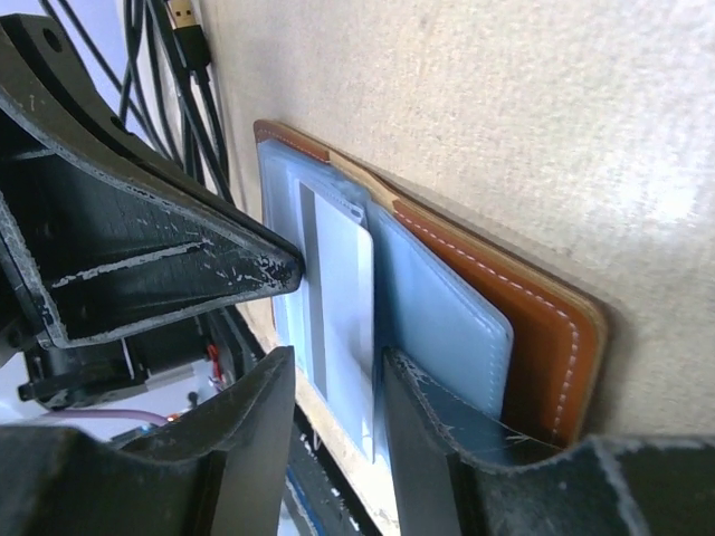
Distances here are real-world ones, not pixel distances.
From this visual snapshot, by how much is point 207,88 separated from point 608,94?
22.1 centimetres

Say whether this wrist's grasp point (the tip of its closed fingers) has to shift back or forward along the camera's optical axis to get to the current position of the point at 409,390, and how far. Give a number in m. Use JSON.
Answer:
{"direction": "back", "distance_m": 0.046}

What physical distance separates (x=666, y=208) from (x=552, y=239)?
0.069 feet

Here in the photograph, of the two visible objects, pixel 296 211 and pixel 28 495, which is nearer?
pixel 28 495

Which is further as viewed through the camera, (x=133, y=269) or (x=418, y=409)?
(x=133, y=269)

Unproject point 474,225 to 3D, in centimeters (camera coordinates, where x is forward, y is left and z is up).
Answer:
(10.5, -2.5, 0.9)

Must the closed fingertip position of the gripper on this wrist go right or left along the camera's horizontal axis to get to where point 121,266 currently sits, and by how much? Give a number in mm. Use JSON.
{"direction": "left", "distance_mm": 69}

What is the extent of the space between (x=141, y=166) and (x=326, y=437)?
6.36 inches

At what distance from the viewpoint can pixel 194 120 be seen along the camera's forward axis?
24.3cm

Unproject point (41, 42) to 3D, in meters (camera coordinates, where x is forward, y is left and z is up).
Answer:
(0.150, 0.100, 0.071)

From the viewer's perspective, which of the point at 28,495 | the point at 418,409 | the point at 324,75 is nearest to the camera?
the point at 28,495

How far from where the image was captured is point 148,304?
0.540 ft

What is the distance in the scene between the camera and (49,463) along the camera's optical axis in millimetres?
31

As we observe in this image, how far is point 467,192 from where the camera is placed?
4.10 inches

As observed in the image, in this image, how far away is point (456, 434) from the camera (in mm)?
78

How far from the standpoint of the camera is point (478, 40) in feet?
0.296

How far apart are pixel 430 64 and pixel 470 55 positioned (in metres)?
0.012

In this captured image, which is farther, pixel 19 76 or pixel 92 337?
pixel 92 337

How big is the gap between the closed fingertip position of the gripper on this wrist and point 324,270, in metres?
0.029

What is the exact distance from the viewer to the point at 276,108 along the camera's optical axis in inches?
7.38

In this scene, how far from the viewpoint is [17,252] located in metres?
0.139

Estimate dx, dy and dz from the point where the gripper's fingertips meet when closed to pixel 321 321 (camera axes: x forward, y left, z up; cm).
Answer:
(2.4, 0.7, 0.9)

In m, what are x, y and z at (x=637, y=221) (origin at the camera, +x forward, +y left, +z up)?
(0.073, -0.041, 0.007)

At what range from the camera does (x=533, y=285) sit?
88mm

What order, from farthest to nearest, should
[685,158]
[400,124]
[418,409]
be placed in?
[400,124], [418,409], [685,158]

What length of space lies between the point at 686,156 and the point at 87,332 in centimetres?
16.5

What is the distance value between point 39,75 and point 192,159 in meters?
0.129
